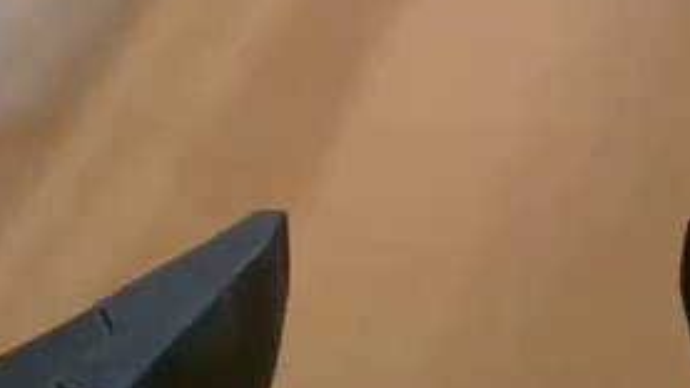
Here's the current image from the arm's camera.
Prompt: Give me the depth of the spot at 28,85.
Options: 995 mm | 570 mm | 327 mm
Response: 327 mm

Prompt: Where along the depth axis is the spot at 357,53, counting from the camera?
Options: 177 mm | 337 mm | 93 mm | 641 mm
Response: 337 mm

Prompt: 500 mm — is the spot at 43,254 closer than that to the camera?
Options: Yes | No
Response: Yes

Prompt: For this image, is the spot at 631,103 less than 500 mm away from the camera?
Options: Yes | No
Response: Yes

